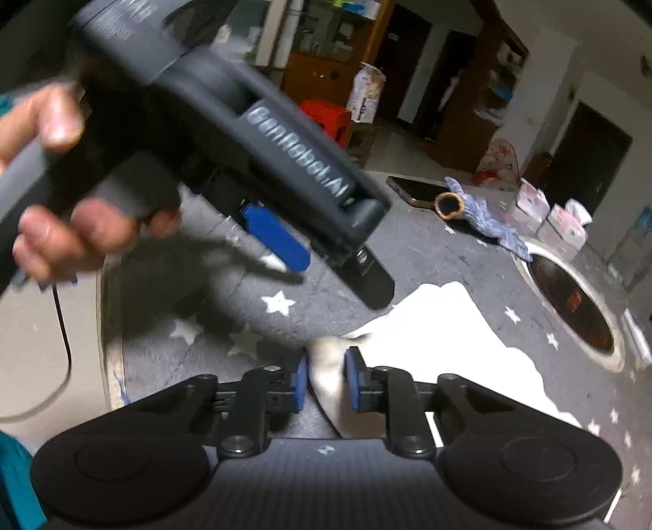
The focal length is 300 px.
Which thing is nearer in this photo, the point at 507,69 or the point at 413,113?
the point at 507,69

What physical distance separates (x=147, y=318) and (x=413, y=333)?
0.579ft

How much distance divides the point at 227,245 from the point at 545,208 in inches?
30.32

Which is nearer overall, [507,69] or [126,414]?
[126,414]

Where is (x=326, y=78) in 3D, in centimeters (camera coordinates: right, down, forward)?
(0.4, -142.9, 178.7)

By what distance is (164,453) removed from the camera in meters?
0.05

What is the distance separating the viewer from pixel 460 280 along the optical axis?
29.9 cm

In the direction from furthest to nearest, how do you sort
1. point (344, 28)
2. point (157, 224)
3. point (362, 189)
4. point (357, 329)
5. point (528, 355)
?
point (344, 28) → point (528, 355) → point (357, 329) → point (157, 224) → point (362, 189)

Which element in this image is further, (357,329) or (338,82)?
(338,82)

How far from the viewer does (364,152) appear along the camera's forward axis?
2.35 m

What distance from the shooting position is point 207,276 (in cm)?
20.8

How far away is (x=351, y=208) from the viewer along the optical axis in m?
0.09

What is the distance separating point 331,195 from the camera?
0.08 metres

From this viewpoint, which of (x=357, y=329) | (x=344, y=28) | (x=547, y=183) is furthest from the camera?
(x=547, y=183)

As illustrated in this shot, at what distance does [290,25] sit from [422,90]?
339.3cm

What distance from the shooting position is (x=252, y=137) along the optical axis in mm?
71

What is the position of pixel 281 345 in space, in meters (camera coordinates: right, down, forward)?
(-0.027, 0.039, 0.184)

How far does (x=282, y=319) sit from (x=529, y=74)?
4576 mm

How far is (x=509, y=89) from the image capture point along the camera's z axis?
2.86 m

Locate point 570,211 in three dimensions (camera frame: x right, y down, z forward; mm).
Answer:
(712, -206, 651)

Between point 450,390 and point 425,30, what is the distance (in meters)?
5.34

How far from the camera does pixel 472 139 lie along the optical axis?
327.5 cm

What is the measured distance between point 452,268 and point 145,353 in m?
0.30
